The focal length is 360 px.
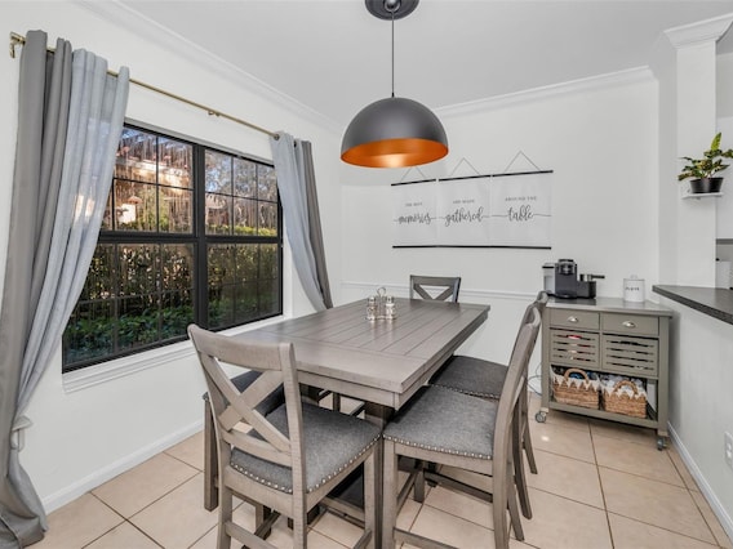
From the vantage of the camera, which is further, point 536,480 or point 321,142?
point 321,142

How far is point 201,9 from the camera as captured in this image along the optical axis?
6.74 ft

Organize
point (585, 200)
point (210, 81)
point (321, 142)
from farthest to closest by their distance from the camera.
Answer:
point (321, 142) > point (585, 200) > point (210, 81)

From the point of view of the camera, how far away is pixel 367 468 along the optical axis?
1438mm

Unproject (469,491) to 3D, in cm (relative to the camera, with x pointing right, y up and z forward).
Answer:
(47, -100, 168)

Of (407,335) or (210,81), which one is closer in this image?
(407,335)

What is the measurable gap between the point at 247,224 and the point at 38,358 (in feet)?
5.58

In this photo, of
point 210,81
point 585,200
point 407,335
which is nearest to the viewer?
point 407,335

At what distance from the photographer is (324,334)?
189 centimetres

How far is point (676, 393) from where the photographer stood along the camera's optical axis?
2.37m

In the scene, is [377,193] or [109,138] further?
[377,193]

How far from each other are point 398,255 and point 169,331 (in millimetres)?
2280

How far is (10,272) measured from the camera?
156cm

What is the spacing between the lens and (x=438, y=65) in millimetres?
2698

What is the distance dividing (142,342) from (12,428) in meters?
0.83

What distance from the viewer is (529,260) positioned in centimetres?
324

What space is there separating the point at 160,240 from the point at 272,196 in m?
1.19

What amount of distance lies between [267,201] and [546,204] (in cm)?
246

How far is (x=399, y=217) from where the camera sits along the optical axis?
3.83 meters

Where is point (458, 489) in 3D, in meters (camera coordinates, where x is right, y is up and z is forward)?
(0.43, -1.01, 1.71)

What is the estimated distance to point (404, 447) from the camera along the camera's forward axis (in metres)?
1.45

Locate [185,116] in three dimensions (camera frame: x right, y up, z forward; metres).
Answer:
(-1.21, 1.05, 2.39)

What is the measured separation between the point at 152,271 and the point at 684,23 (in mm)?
3691
